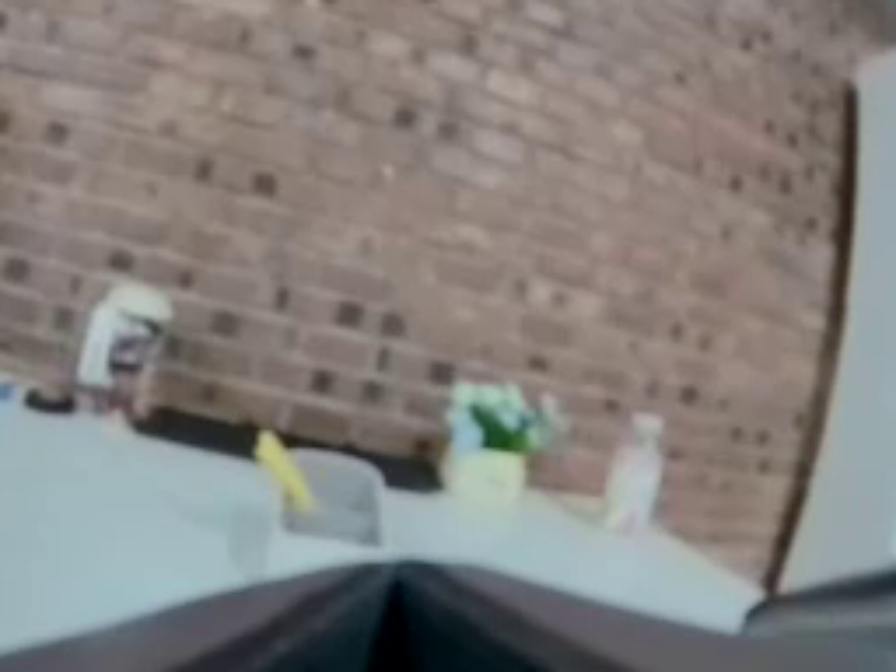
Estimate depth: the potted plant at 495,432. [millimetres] 728
